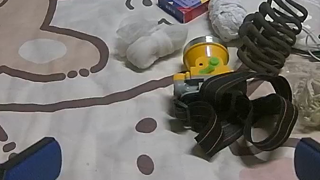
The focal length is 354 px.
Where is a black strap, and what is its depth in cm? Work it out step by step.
Position in the image: (238, 113)
Edge pixels: (232, 71), (239, 138)
Apparent span = sqrt((239 - 232)**2 + (138 - 71)**2) = 67 px
Actual span ~ 6.4 cm
Distance = focal length * actual span / apparent span = 354 * 6.4 / 67 = 33.8 cm
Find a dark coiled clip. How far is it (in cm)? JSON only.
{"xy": [271, 30], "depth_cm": 38.4}
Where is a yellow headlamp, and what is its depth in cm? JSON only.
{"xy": [205, 61], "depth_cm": 36.1}
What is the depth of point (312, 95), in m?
0.352
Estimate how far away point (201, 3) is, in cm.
48.0
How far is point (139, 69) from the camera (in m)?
0.404
